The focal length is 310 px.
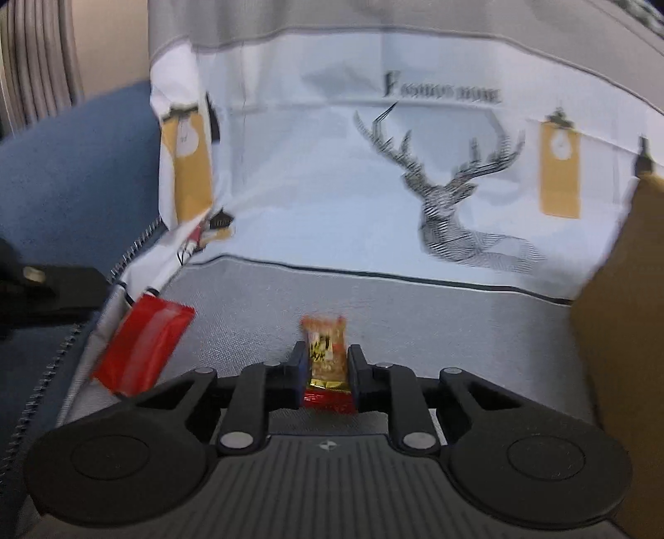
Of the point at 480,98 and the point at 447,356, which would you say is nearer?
the point at 447,356

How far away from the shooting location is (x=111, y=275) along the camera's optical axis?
206 mm

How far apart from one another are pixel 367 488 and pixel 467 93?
35.4 cm

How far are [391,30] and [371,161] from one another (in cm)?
15.9

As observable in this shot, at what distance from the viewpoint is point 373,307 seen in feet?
0.70

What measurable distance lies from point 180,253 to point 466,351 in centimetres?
25.3

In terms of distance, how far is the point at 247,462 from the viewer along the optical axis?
5.0cm

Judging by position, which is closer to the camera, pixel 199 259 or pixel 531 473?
pixel 531 473

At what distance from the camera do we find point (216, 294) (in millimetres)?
225

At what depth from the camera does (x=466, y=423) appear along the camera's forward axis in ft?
0.21

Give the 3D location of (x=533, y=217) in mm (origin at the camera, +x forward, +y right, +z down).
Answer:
(285, 228, -68)

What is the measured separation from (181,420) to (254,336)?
0.14 metres

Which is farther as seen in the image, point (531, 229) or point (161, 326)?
point (531, 229)

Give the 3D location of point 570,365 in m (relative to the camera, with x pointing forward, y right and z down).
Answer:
(0.167, 0.174, 0.063)

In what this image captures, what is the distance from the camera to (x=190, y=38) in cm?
26.1

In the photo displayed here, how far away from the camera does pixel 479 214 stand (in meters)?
0.29

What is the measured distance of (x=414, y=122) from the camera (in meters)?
0.29

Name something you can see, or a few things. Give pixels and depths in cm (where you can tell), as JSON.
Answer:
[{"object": "cardboard box", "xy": [618, 315]}, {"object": "small gold-and-red candy bar", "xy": [325, 357], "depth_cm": 14.4}, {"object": "grey sofa seat", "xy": [436, 328], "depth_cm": 19.9}, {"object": "red snack packet", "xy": [143, 344], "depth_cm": 18.1}, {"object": "blue armrest", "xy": [79, 174], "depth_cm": 15.9}]
